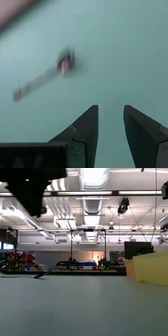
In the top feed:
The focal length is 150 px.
Query: Measure the sideways offset of the dark spoon at (x=47, y=76) from the jaws.
a: right: 4.7 inches
b: left: 4.7 inches
Result: b
Query: From this vantage point, how far off is the dark spoon at (x=47, y=76)?
a: 7.3 inches
b: 13.0 inches
Result: b
